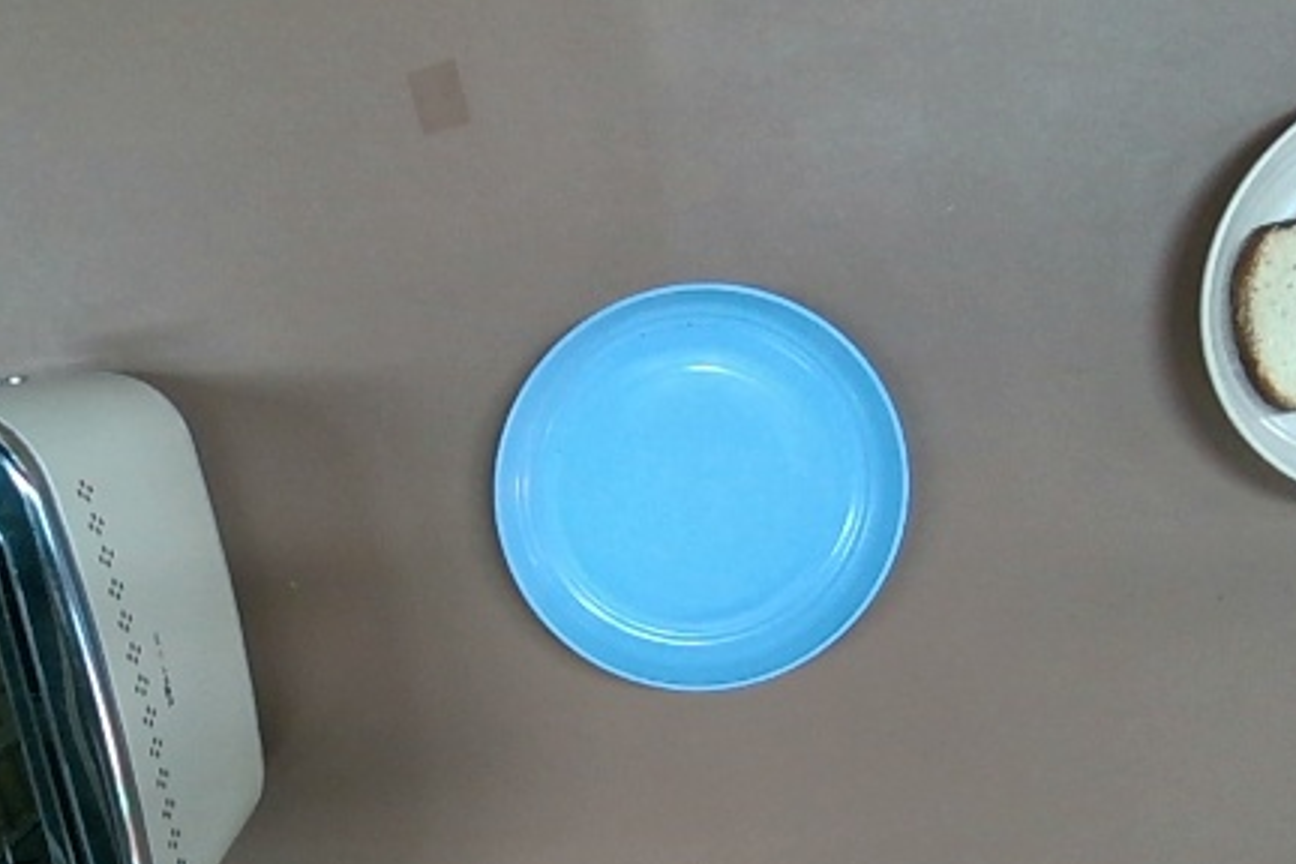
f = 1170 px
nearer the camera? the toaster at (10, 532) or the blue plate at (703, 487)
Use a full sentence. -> In this photo, of the toaster at (10, 532) and the blue plate at (703, 487), the one closer to the camera is the toaster.
